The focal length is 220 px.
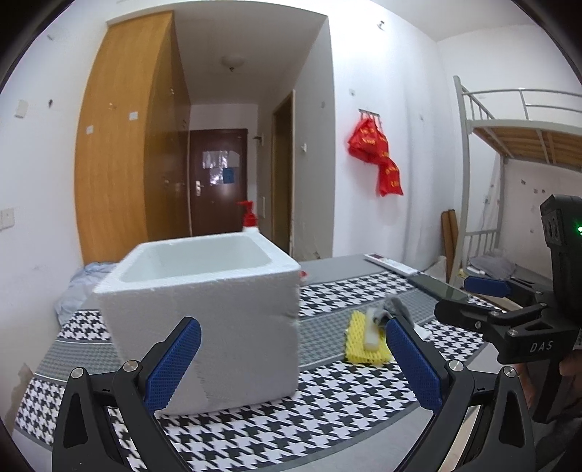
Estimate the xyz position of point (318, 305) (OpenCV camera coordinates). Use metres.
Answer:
(0.051, 0.106, 0.437)

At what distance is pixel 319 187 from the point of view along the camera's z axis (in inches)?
66.55

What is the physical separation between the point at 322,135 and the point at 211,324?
167.4 cm

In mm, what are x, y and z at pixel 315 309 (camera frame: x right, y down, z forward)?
(44, 110, 421)

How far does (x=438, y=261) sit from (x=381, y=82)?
1.761 meters

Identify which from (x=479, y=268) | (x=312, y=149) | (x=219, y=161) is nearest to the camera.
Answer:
(x=479, y=268)

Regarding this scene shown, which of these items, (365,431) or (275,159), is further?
(275,159)

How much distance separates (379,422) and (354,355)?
105 millimetres

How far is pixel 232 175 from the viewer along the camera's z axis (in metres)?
3.638

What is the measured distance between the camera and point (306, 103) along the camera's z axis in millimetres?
1686

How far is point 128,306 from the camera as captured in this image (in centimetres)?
13.3

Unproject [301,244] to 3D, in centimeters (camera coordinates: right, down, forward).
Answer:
(8.1, -7.2, 216.7)

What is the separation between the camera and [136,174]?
109.2cm

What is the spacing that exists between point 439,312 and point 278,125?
2975 mm

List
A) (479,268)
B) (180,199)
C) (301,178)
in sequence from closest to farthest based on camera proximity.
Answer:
(479,268) < (301,178) < (180,199)

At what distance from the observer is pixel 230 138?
3.431 m

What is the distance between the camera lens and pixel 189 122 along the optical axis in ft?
9.999

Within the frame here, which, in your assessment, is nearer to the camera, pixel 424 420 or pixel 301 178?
pixel 424 420

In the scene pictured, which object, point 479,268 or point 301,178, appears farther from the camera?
point 301,178

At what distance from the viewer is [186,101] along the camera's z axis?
247.7 cm

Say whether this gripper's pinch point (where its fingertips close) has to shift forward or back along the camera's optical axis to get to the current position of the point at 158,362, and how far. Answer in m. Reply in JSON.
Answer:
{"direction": "back", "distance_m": 0.063}

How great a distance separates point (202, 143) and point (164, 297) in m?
3.945

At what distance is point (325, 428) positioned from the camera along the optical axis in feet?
0.584

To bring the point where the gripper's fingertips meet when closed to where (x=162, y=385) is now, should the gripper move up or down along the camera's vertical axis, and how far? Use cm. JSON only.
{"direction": "down", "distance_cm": 1.7}

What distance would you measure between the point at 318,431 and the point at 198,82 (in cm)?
352.2

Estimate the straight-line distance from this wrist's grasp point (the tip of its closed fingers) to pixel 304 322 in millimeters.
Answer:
267

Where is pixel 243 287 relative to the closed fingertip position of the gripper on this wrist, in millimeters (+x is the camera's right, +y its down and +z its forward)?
(-37, -8, 38)
